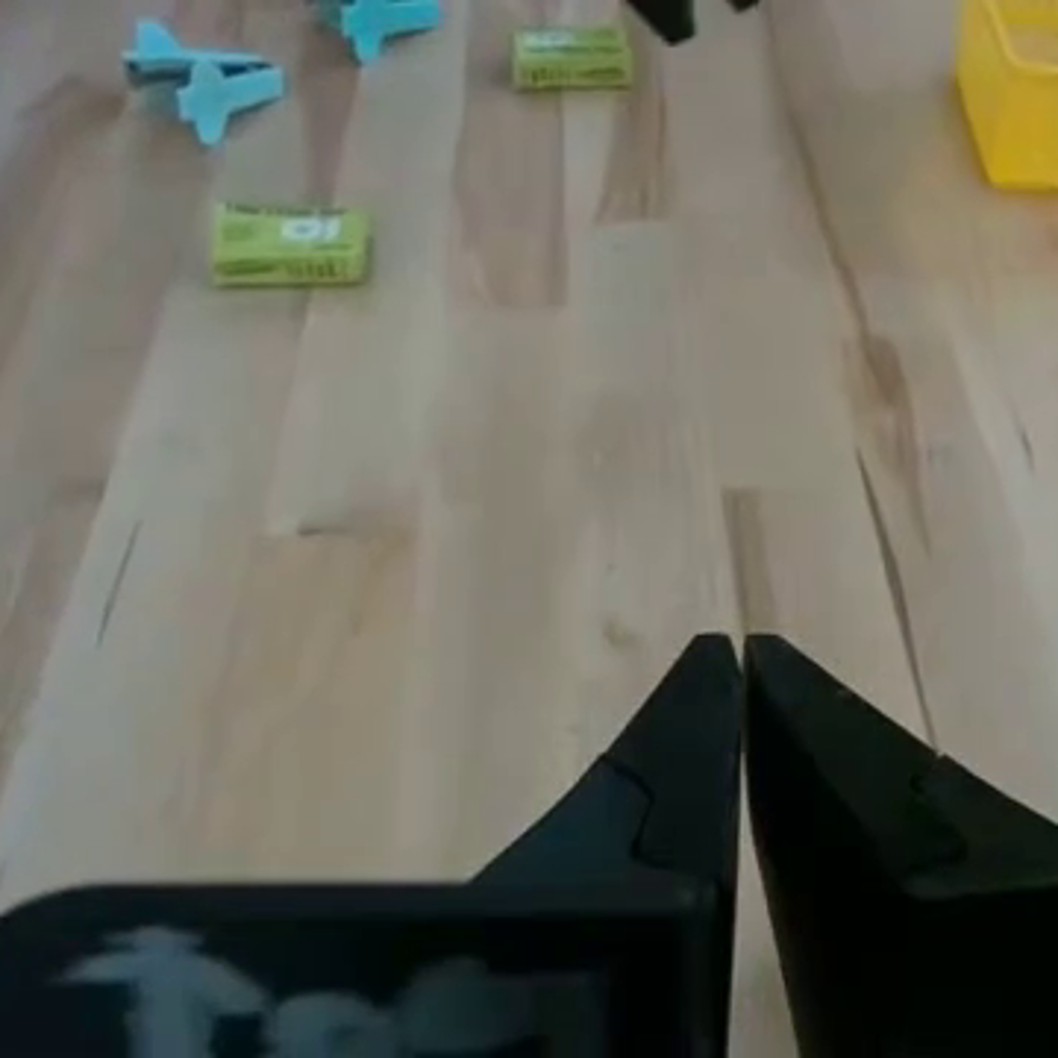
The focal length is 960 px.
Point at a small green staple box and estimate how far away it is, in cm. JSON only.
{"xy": [577, 57], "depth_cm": 40.8}
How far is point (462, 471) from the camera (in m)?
0.283
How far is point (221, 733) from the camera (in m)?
0.230
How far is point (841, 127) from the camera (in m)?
0.407
